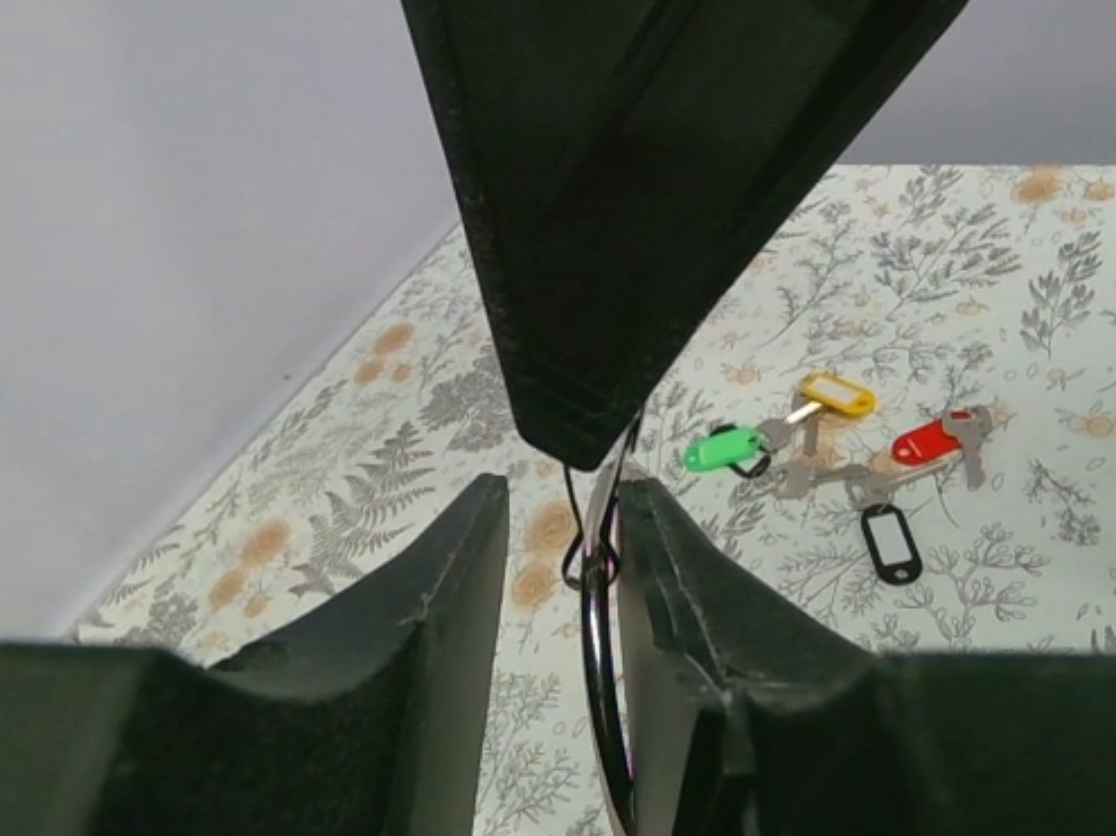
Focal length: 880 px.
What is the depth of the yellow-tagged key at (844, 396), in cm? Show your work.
Actual size ≈ 4.4 cm
Edge pixels: (804, 381), (873, 408)
Size in the image = √((873 - 804)² + (408 - 381)²) = 74 px
Depth = focal length × actual size / size in the image = 880 × 4.4 / 74 = 52.3 cm
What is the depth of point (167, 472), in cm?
72.8
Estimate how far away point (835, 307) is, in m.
0.579
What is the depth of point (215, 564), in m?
0.647
